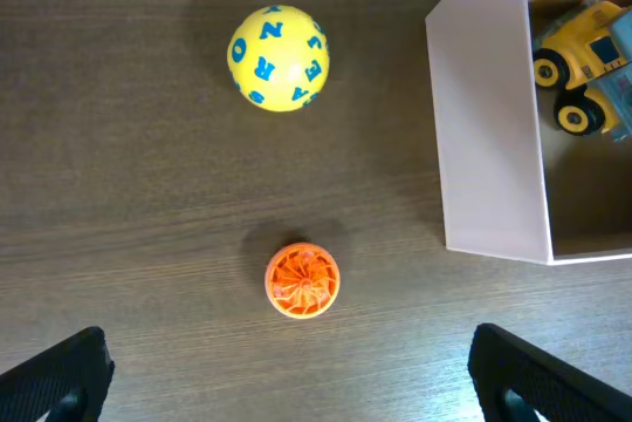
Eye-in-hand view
(1) The yellow ball: how do the jaws need to move on all three axes to get there?
Solution: left 0.9 cm; up 6.0 cm; forward 17.2 cm
(2) What is the depth gap between the gripper fingertips and the orange ridged disc, along the approach direction only?
Solution: around 14.0 cm
(3) Q: lateral offset of the orange ridged disc from the end effector's fingertips.
Solution: right 0.5 cm
